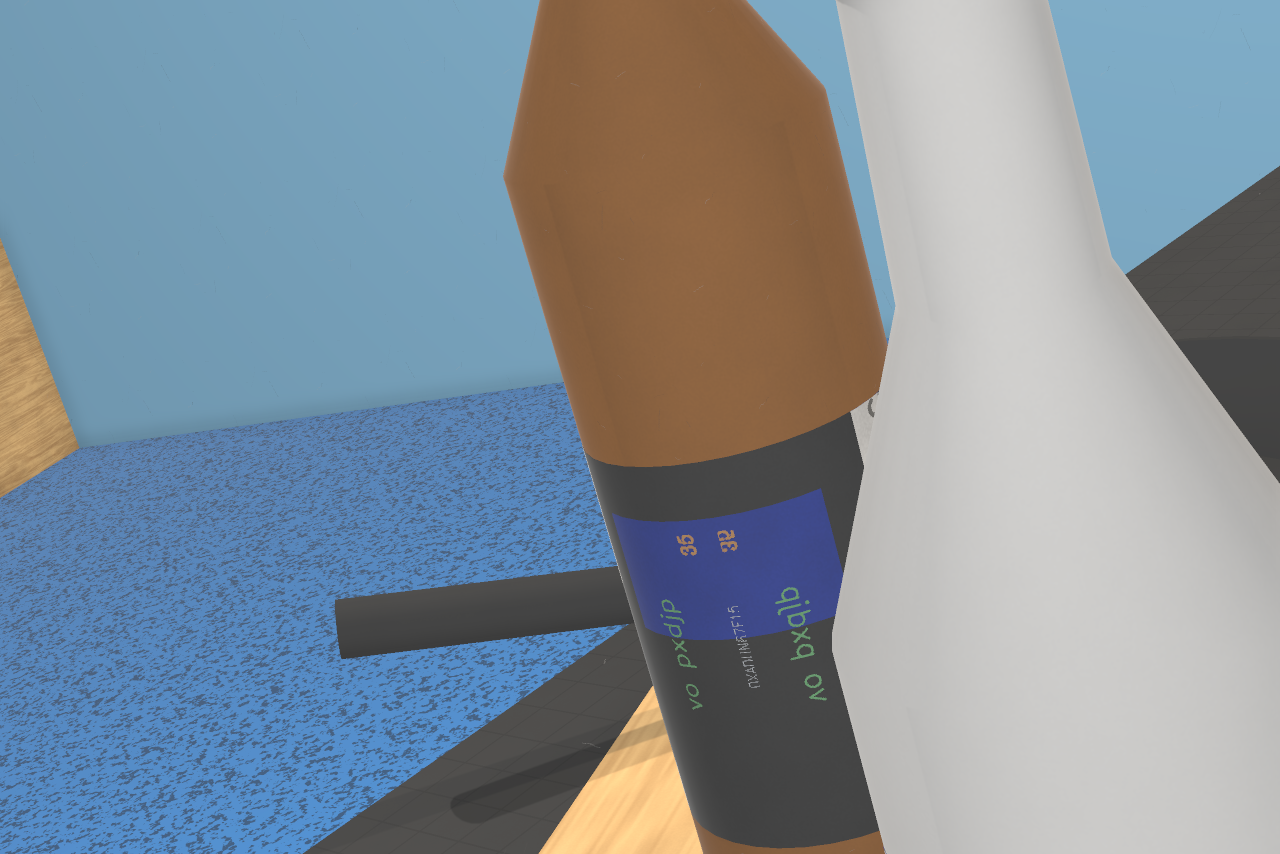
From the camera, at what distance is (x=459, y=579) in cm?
277.3

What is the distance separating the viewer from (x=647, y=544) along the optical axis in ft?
1.737

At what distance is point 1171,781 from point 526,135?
0.927 feet

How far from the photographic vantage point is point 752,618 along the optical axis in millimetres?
523

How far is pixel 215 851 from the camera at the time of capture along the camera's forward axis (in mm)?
2180

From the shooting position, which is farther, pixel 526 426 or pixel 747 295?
pixel 526 426

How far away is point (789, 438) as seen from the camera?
50.8 centimetres

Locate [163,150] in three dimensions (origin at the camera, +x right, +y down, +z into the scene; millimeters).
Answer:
(-890, -517, 3725)

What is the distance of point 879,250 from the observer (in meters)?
3.248

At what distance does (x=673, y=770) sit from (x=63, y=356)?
3534mm

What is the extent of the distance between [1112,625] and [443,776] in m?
0.496

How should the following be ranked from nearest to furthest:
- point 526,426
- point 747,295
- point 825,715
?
point 747,295
point 825,715
point 526,426

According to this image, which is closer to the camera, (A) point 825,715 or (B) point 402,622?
(A) point 825,715

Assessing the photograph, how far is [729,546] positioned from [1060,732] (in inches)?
9.62

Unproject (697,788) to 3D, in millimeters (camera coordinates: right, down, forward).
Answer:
(16, 102, 561)

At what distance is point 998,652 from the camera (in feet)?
0.911

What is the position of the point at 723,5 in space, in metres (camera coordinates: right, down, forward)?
(0.021, -0.106, 0.500)

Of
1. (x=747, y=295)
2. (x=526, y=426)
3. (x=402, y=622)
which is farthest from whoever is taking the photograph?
(x=526, y=426)

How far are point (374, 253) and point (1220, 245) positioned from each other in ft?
8.733

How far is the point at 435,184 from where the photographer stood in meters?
3.525

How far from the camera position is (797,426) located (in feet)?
1.667

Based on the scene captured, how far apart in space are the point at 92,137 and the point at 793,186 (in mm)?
3486

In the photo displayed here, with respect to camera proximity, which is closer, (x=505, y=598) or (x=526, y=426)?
(x=505, y=598)
